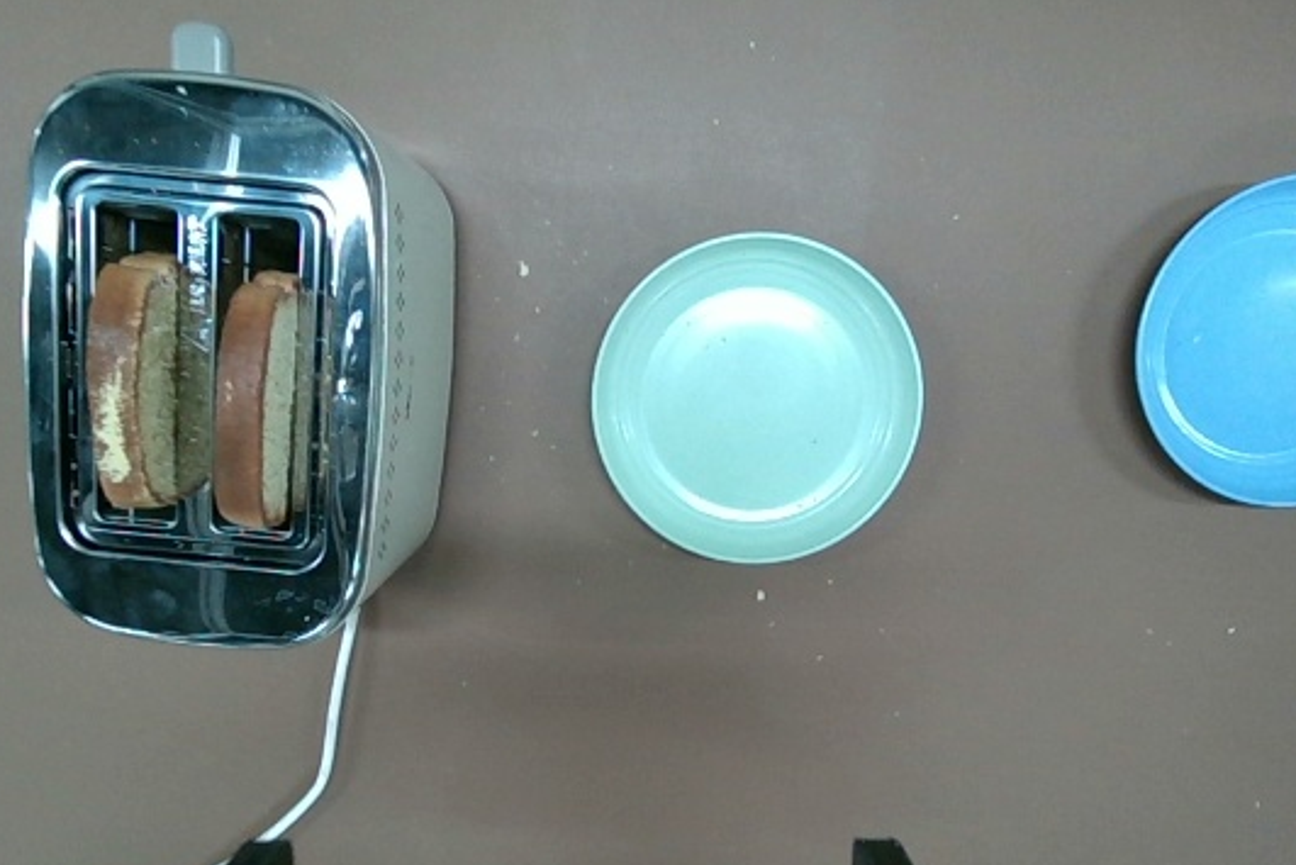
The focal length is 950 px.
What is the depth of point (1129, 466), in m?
0.597
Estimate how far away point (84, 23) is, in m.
0.549
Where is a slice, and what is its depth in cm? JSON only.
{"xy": [257, 352], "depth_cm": 36.9}
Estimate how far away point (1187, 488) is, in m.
0.599
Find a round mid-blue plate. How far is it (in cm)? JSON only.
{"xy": [1275, 315], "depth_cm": 57.1}
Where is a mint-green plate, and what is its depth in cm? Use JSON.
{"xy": [756, 395], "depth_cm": 58.2}
